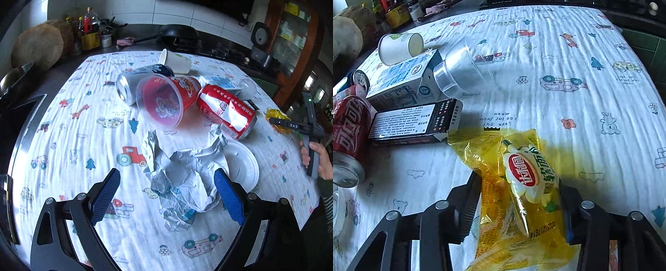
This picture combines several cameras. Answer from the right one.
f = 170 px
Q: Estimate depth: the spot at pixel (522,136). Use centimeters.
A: 11.0
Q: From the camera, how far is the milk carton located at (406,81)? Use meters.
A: 0.170
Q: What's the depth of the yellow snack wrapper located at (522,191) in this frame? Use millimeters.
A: 80
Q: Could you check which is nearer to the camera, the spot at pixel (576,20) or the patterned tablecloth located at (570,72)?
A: patterned tablecloth located at (570,72)
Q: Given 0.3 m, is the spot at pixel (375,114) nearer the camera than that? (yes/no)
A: yes
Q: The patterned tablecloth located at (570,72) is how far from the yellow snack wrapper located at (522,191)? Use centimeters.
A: 16.4
